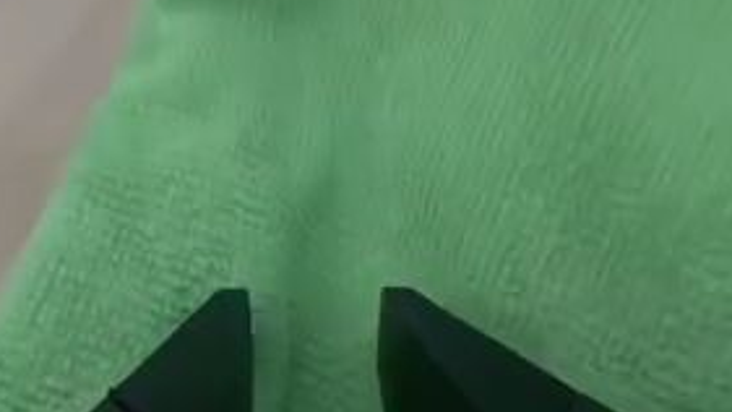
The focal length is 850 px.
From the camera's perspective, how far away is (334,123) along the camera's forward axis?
0.13 m

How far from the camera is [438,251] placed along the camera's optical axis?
0.13m

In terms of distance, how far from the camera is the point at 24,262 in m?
0.12

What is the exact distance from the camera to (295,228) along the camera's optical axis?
12.3 centimetres

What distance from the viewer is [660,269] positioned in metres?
0.13

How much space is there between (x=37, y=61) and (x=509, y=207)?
0.09 meters

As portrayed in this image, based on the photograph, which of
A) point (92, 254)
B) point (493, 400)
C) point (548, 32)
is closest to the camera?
point (493, 400)

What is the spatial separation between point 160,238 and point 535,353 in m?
0.06

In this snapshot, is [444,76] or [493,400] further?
[444,76]

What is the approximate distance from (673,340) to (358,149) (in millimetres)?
52

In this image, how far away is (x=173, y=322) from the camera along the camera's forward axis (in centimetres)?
11.3

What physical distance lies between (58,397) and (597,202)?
82 millimetres

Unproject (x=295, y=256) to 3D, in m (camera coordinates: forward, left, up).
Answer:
(0.122, 0.011, -0.007)

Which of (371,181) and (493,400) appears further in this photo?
(371,181)

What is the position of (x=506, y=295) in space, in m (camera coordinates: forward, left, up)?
(0.127, -0.020, -0.013)

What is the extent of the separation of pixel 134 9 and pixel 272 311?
0.07 metres

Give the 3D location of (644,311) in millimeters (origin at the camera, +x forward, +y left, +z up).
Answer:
(127, -39, -15)

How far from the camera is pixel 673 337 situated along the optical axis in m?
0.13

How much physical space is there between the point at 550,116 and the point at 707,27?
2.9cm

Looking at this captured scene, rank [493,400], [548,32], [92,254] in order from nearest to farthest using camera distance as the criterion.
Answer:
[493,400] < [92,254] < [548,32]

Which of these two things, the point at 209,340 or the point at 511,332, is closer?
the point at 209,340

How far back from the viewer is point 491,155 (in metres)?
0.13

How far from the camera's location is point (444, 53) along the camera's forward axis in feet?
0.45
